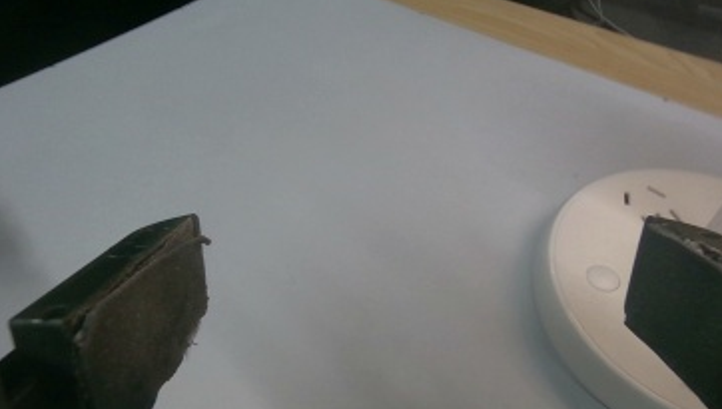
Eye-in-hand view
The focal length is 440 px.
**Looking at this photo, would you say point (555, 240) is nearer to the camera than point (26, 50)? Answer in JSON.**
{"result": true}

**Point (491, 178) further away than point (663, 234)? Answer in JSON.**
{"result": true}

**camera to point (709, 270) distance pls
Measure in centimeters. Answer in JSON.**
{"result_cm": 6.9}

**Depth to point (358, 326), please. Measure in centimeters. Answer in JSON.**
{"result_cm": 19.3}

